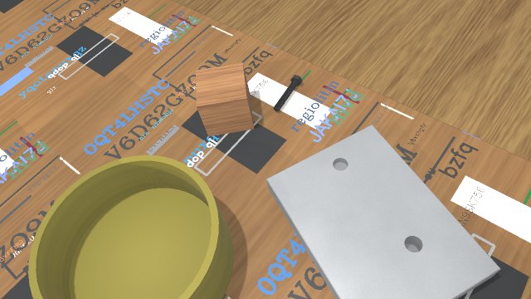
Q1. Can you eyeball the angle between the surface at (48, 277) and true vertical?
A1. 0 deg

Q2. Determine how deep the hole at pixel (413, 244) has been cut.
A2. 1.2cm

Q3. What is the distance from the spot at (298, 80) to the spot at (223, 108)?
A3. 6.8cm

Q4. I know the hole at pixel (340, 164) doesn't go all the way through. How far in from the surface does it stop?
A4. 0.5cm

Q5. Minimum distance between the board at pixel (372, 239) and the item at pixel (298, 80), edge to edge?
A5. 5.2cm

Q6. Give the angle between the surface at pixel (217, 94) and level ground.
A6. 0 deg

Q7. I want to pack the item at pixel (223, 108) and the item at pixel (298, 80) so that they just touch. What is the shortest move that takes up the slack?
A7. 1.6cm

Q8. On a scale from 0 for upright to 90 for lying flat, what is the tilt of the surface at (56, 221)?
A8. 0 deg

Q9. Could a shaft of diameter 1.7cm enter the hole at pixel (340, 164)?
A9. no

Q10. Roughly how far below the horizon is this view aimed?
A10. 55 deg

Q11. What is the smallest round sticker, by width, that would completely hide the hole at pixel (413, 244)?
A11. 1.0cm

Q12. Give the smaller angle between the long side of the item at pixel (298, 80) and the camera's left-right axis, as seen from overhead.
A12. 59 deg

